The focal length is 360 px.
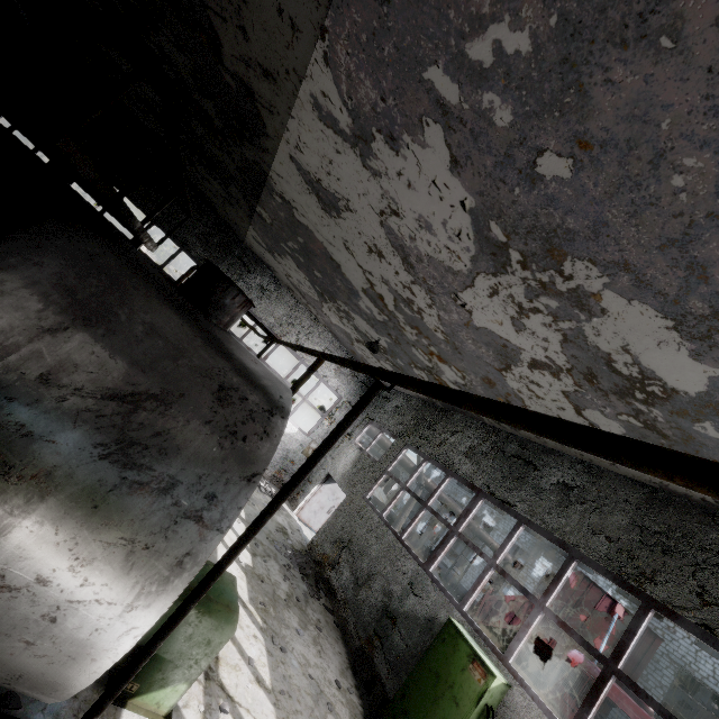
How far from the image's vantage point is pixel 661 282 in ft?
11.7

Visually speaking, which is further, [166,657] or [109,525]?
[166,657]

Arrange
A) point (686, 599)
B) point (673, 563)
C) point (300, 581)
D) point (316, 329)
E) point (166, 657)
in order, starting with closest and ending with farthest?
point (166, 657)
point (686, 599)
point (673, 563)
point (300, 581)
point (316, 329)

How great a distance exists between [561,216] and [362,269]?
16.9ft

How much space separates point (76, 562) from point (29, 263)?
2093 mm

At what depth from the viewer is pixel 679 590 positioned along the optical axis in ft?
18.4

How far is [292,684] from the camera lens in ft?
20.5

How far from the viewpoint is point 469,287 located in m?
5.95

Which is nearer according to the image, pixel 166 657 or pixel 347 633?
pixel 166 657

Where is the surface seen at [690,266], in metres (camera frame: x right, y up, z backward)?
(2.99, 0.84, -3.25)

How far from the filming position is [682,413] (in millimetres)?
4777

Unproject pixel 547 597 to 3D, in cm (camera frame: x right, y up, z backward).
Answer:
(355, -448, -678)

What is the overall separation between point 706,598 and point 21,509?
835 centimetres

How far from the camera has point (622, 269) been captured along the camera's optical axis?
12.2ft

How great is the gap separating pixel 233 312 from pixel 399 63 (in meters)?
3.14

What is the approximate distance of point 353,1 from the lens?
138 inches

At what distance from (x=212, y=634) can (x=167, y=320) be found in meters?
3.76

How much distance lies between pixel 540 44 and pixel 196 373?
150 inches

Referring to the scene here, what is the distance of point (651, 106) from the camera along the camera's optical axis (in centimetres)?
257

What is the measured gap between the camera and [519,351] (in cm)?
641

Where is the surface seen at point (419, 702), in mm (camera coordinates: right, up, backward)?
(1093, -6243, -6539)

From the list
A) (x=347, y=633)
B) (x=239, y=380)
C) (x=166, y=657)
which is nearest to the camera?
(x=239, y=380)

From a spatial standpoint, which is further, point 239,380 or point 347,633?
point 347,633
